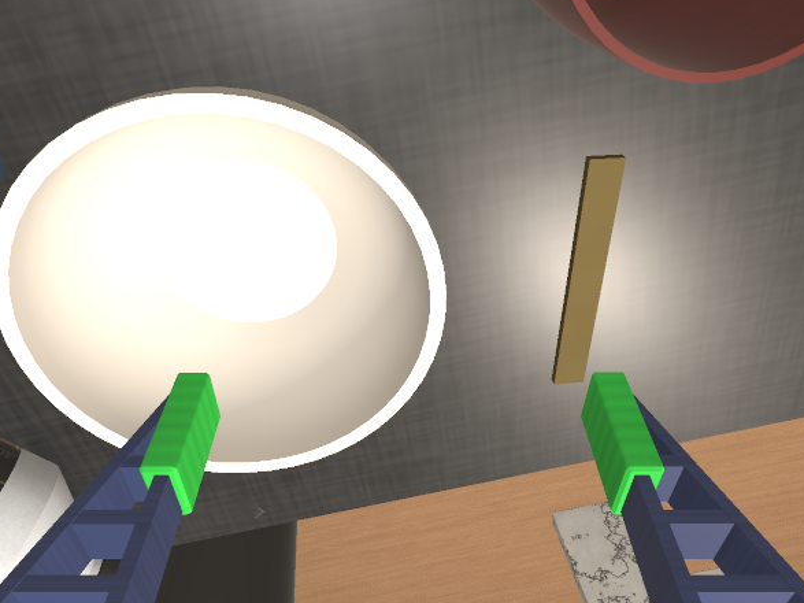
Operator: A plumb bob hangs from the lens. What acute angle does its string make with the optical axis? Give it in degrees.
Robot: 32°
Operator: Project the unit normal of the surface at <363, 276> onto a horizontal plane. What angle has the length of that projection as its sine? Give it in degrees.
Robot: 44°
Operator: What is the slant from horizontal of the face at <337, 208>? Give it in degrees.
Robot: 38°
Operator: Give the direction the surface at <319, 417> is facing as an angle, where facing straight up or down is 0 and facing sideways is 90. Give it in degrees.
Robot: 76°
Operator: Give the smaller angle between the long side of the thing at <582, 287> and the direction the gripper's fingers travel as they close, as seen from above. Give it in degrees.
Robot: 89°
